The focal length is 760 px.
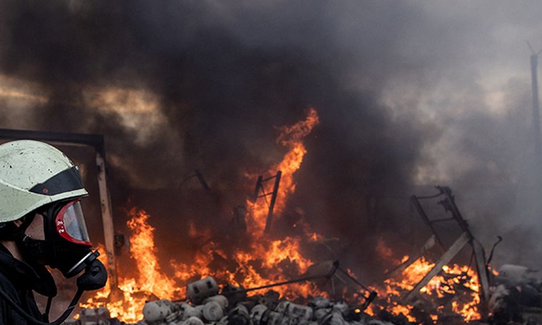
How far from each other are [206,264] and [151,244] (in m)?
1.36

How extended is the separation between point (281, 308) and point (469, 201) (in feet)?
34.8

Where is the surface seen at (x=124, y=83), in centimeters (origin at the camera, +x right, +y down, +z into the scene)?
(-360, -193, 1852)

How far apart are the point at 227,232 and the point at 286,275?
192cm

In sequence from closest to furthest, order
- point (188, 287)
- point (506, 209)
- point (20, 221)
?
point (20, 221) < point (188, 287) < point (506, 209)

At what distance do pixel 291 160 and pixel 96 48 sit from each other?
5.52 m

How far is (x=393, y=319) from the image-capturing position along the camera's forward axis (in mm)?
13115

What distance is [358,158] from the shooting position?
18.9 m

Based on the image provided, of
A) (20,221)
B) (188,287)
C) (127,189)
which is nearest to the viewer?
(20,221)

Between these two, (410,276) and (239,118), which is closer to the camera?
(410,276)

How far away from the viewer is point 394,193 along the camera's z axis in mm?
18776

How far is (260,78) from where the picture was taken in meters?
19.1

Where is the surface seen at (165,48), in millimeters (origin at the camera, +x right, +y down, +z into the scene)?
(-2628, -2808, 18842)

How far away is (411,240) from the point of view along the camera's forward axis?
57.3ft

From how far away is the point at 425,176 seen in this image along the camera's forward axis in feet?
67.0

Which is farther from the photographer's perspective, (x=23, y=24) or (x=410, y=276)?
(x=23, y=24)

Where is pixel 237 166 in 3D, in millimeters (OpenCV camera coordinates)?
(-813, 105, 18024)

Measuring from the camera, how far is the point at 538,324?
46.0 ft

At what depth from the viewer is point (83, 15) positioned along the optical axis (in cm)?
1869

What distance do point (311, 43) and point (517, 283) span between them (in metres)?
7.78

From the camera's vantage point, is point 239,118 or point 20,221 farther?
point 239,118

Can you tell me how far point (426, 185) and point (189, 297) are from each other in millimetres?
8563

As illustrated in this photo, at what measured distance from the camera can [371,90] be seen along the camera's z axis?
776 inches
